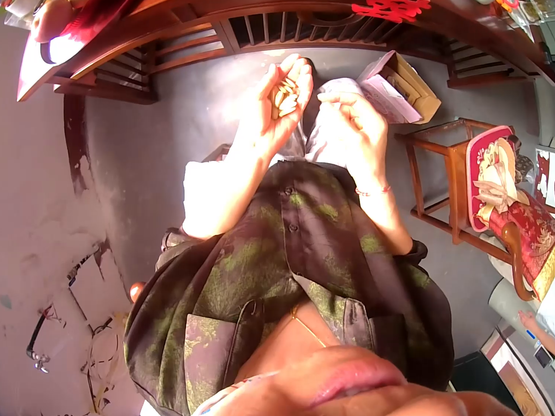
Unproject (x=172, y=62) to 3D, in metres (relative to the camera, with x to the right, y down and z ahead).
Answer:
(-0.488, -0.672, 0.811)

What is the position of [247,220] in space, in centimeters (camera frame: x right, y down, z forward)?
(-4.0, 1.7, 30.6)

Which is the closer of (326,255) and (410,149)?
(326,255)

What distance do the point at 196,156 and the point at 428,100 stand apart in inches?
41.13

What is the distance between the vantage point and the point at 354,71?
0.87 m

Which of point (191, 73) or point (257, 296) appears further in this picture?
point (191, 73)

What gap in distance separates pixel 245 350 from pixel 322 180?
0.921ft

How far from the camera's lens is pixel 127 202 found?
1.02 m

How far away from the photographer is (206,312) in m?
0.21

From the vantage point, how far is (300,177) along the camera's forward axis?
1.218ft

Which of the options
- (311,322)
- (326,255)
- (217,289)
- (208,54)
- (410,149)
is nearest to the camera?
(311,322)

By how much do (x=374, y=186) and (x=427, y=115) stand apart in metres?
0.68

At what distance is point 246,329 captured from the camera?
172mm

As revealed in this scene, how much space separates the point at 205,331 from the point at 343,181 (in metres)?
0.31

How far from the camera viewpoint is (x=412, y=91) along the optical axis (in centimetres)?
75.2

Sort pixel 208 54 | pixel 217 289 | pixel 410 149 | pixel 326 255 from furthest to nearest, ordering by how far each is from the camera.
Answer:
1. pixel 410 149
2. pixel 208 54
3. pixel 326 255
4. pixel 217 289

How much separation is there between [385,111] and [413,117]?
175 mm

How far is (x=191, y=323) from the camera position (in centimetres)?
18.5

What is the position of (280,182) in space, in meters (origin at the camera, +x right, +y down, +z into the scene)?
(0.006, -0.042, 0.369)

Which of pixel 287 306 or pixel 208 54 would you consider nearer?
pixel 287 306

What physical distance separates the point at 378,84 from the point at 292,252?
0.74m

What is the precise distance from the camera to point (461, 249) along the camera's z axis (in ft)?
3.70

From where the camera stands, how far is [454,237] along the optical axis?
70.2 cm
